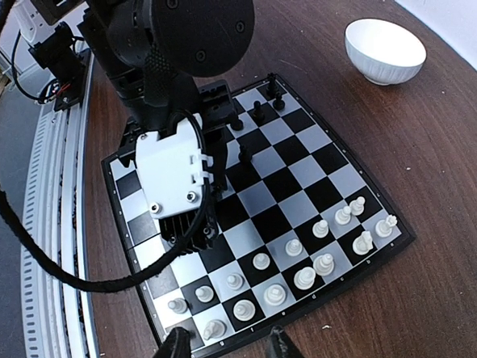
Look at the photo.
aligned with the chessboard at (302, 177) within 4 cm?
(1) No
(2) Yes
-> 1
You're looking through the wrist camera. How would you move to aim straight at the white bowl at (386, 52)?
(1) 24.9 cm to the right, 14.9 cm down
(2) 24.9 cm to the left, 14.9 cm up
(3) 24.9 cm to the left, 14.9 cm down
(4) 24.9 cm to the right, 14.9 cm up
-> 4
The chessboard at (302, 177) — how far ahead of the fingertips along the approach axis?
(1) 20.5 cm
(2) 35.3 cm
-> 1
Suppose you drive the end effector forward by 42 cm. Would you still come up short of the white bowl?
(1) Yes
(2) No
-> 2
